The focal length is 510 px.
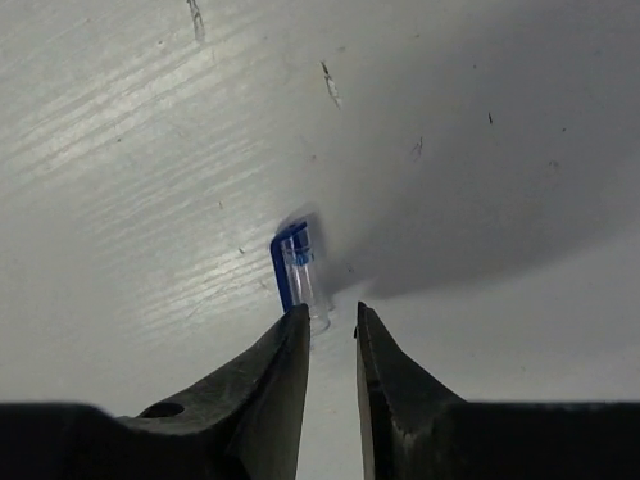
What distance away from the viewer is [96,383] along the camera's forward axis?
18.5cm

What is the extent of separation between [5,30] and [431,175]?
0.12 meters

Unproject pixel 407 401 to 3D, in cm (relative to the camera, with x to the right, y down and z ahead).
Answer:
(1.4, 2.5, 7.8)

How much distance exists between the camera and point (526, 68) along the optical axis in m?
0.12

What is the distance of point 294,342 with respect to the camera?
0.426ft

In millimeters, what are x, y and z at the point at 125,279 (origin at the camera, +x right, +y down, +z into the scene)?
(-62, 13, 164)

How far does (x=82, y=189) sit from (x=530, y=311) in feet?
0.46

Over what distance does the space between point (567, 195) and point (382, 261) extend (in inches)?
2.19

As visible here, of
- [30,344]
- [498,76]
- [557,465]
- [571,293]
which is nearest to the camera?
[557,465]

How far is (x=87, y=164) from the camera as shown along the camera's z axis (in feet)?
0.49

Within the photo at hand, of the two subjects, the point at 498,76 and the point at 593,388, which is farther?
the point at 593,388

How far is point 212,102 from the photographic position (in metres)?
0.14

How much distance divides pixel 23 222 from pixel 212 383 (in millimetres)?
104

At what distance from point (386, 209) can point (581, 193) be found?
55 mm

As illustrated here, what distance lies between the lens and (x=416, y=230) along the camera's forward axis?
0.15m

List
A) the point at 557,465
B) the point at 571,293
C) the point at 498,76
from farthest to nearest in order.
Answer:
the point at 571,293, the point at 498,76, the point at 557,465

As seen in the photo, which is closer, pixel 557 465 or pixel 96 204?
pixel 557 465

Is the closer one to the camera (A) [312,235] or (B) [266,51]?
(B) [266,51]

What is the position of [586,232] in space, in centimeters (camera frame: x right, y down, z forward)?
(7.7, -0.2, 14.2)

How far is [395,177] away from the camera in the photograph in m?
0.14

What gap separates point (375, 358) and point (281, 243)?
2.37 inches

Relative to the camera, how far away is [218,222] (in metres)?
0.15

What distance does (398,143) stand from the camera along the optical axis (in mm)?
136
